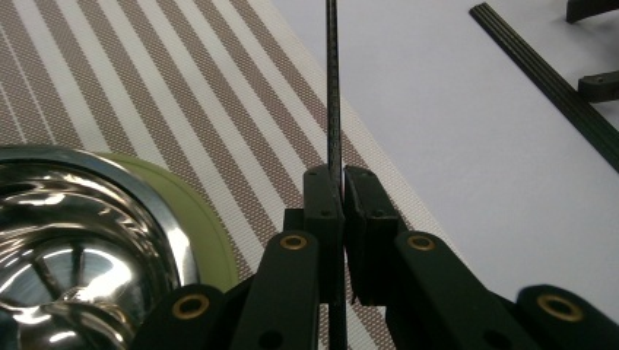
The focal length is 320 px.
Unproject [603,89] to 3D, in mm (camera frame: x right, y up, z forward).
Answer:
(205, 60, 220)

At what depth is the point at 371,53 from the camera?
22.8cm

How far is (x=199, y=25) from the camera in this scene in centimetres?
21.6

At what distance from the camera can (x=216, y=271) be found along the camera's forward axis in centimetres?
15.7

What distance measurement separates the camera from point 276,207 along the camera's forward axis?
0.18 m

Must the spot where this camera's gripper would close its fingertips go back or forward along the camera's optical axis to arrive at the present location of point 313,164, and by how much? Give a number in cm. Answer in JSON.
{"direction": "forward", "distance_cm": 7.8}

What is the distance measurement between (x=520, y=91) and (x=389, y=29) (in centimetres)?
10.8

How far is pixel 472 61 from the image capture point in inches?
9.37

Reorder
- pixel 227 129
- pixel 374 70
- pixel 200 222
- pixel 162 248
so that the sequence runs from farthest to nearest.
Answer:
pixel 374 70
pixel 227 129
pixel 200 222
pixel 162 248

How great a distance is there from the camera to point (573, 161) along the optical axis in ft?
0.72

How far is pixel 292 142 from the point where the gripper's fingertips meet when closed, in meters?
0.09

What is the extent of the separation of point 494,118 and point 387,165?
0.09m

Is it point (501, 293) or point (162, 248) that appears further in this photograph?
point (501, 293)

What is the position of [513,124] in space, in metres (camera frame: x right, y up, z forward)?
(0.144, 0.036, 0.223)

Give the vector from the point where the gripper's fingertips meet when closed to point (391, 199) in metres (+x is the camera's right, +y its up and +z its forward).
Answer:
(0.040, -0.007, 0.076)

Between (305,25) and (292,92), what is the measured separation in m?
0.06

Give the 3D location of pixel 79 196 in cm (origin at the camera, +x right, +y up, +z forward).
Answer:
(-9.8, -0.9, 13.3)

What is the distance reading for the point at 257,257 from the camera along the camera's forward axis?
0.17 m

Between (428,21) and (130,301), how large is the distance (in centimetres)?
27.2

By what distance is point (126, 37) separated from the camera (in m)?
0.21

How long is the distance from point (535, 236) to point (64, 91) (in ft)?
0.98

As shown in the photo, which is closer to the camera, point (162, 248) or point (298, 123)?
point (162, 248)

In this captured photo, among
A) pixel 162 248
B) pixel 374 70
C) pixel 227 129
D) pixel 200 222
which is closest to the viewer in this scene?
pixel 162 248

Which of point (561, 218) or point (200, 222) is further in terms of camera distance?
point (561, 218)

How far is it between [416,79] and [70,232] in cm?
22.5

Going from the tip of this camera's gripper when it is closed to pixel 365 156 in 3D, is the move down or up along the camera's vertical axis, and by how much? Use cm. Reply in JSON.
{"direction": "up", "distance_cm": 1.9}

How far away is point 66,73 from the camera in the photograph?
191 mm
